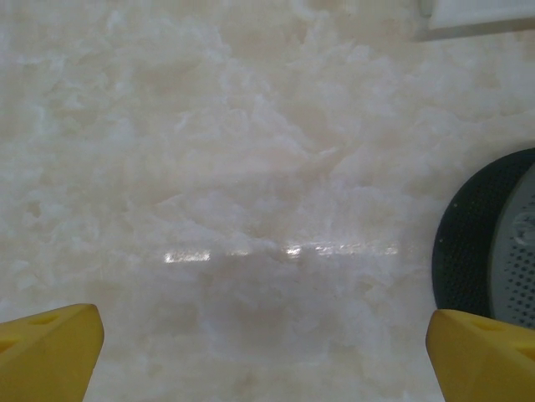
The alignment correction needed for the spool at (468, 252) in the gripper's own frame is 15.6 centimetres to the right and 7.0 centimetres down.
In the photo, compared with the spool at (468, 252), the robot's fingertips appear lower.
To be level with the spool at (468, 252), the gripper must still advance 13.9 centimetres.
